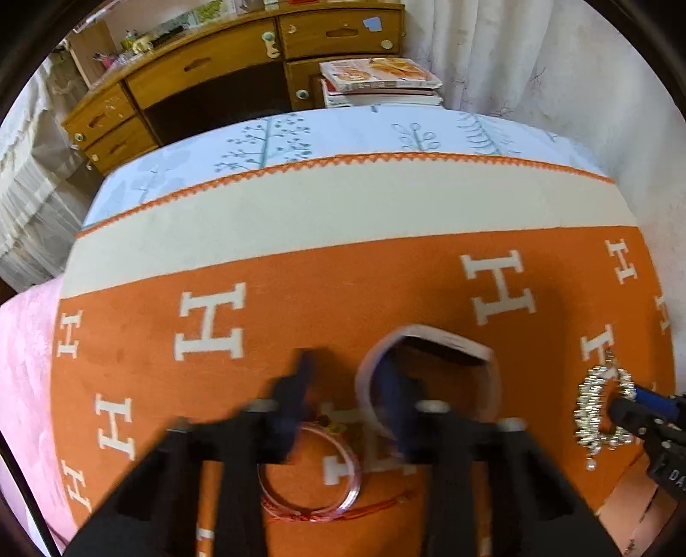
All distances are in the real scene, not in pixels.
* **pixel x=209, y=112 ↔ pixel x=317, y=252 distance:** 35 inches
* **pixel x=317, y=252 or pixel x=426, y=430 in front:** pixel x=426, y=430
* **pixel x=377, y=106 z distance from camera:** 8 inches
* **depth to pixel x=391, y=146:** 7 inches
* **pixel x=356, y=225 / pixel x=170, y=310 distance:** 5 inches
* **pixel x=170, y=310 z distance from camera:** 6 inches
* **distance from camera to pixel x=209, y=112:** 26 inches
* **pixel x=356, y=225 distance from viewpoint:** 6 inches
